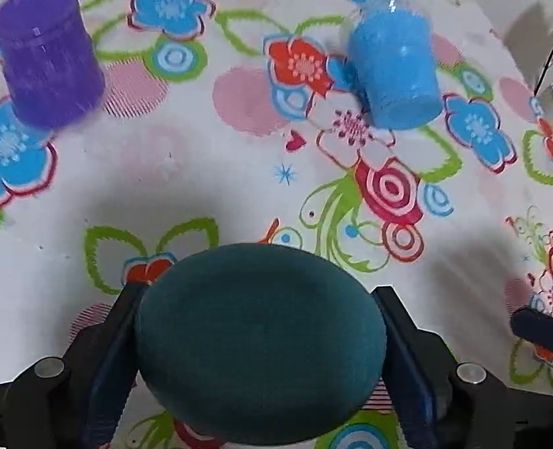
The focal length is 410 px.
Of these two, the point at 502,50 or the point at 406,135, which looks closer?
the point at 406,135

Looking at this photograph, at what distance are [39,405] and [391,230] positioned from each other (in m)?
0.226

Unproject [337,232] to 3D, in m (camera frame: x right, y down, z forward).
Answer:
(0.036, 0.005, 0.244)

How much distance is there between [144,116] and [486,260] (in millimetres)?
253

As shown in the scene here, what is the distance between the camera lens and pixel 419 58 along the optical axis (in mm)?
256

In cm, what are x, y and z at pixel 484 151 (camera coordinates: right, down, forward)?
(17.5, -5.7, 30.8)

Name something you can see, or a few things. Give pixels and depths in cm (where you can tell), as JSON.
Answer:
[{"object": "purple cup", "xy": [48, 55], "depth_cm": 18.2}, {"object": "dark teal cup", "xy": [259, 350]}, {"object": "blue cup", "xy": [395, 68], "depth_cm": 25.4}]

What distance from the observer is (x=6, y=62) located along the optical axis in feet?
0.588

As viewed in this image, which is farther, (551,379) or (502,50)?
(502,50)

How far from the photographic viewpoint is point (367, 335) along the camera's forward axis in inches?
3.64

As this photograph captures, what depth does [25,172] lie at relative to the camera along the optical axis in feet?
0.707

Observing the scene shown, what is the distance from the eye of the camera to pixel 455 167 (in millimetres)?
291

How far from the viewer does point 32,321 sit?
0.183 meters

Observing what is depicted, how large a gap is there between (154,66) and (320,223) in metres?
0.163

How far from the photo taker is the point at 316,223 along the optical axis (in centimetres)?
24.4

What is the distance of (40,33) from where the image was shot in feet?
0.554

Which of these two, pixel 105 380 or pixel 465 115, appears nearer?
pixel 105 380

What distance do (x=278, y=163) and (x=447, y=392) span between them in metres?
0.200
